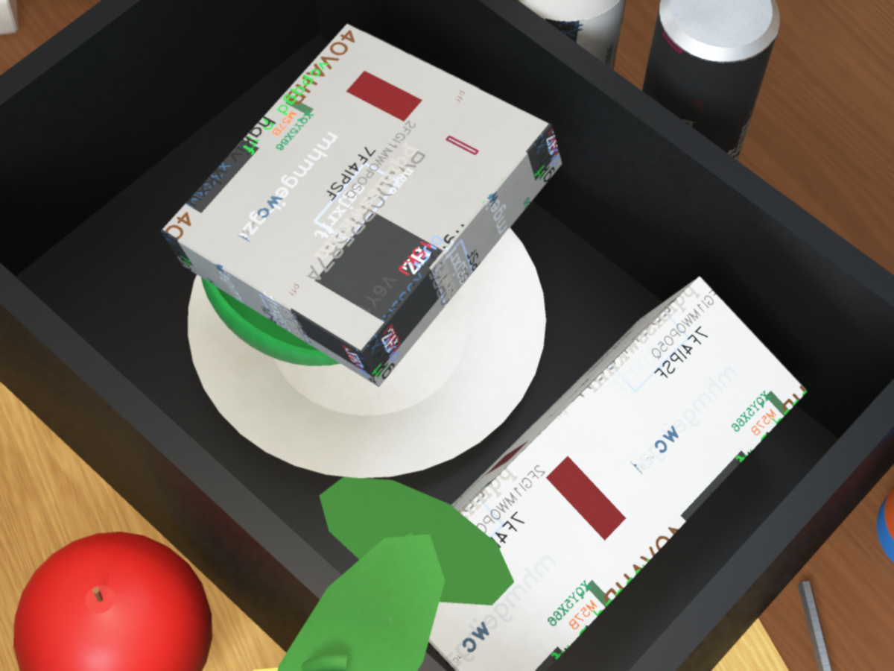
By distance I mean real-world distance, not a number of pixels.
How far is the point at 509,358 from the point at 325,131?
0.14 m

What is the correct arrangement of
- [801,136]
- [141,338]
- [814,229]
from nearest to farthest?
[814,229] → [141,338] → [801,136]

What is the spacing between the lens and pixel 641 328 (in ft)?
2.41

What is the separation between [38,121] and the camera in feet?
2.46

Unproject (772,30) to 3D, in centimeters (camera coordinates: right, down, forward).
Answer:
(14.2, -13.3, 73.8)

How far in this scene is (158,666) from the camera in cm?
66.6

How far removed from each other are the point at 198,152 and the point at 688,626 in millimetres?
376

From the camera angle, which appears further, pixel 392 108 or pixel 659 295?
pixel 659 295

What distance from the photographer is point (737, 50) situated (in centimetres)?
73.1

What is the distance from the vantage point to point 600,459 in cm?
69.1

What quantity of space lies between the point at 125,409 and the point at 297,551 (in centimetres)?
9.0

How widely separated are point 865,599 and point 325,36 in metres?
0.40

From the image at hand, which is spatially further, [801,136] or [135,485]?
[801,136]

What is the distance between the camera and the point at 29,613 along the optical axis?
673 millimetres

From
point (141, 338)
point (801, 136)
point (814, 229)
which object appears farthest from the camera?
point (801, 136)

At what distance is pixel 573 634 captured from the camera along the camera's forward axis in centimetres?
66.9

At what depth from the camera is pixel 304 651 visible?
0.39 meters

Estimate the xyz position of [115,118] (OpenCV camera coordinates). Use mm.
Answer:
(-156, -102, 796)

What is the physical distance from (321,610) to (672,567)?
0.39 m

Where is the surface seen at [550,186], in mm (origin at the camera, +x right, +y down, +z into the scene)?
(50, -72, 823)

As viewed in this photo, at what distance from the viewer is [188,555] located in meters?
0.74

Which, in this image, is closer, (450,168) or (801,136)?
(450,168)

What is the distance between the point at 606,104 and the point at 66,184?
10.18 inches
